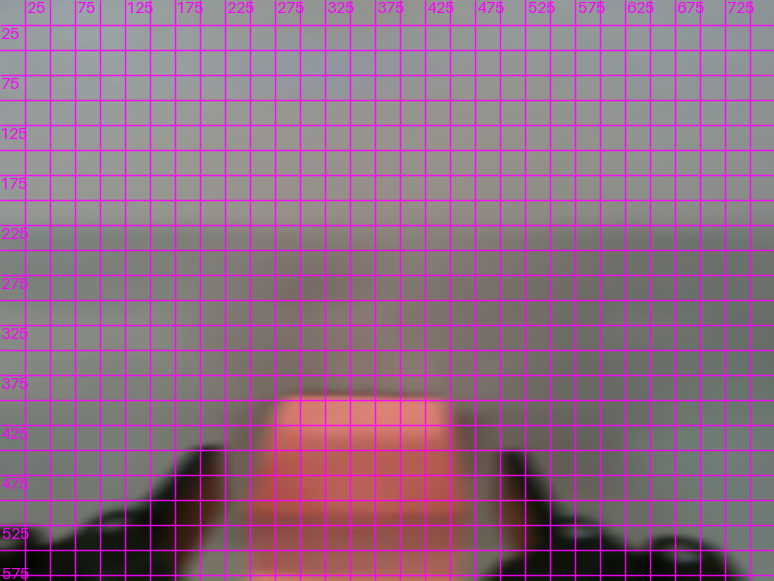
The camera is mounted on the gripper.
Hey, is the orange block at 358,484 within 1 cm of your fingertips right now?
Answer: No.
